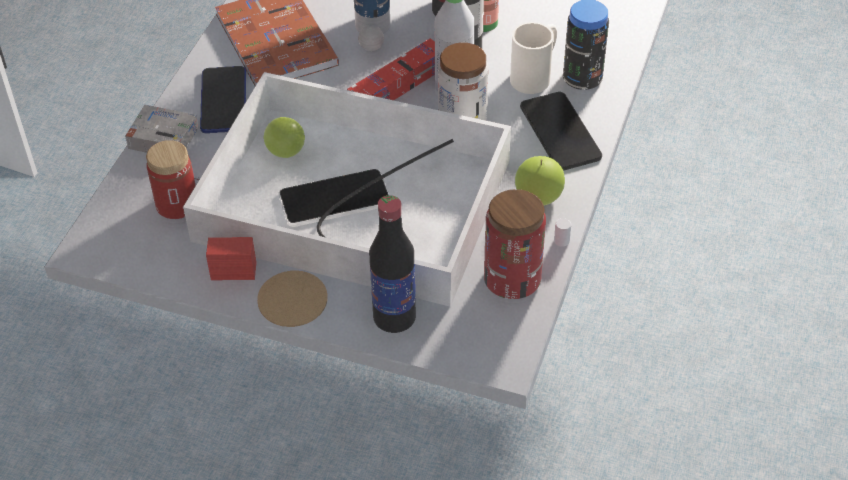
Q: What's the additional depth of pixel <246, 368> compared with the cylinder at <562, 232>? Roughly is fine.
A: About 0.9 m.
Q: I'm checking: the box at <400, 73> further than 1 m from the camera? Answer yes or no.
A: Yes.
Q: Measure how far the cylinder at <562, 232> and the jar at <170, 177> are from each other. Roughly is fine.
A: About 0.6 m.
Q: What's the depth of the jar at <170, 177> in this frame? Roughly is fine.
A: About 2.0 m.
